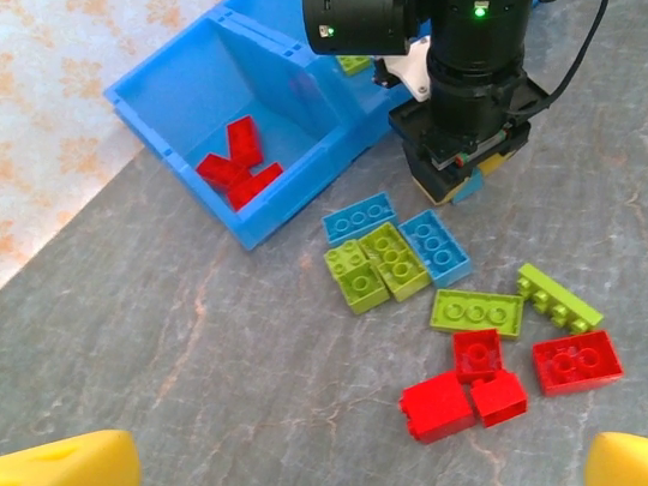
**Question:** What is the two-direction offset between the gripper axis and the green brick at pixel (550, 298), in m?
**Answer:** right by 0.130 m, down by 0.081 m

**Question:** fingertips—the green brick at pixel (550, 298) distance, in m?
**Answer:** 0.267 m

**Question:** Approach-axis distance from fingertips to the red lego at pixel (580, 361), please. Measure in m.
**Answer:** 0.182 m

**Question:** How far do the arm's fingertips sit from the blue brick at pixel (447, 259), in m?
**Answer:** 0.299 m

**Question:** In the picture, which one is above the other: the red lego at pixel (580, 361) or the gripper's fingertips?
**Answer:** the red lego at pixel (580, 361)

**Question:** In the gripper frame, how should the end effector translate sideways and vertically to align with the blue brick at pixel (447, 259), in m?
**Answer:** right by 0.069 m, down by 0.080 m

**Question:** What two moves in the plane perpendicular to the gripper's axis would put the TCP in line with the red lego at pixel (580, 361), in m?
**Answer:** right by 0.142 m, down by 0.108 m

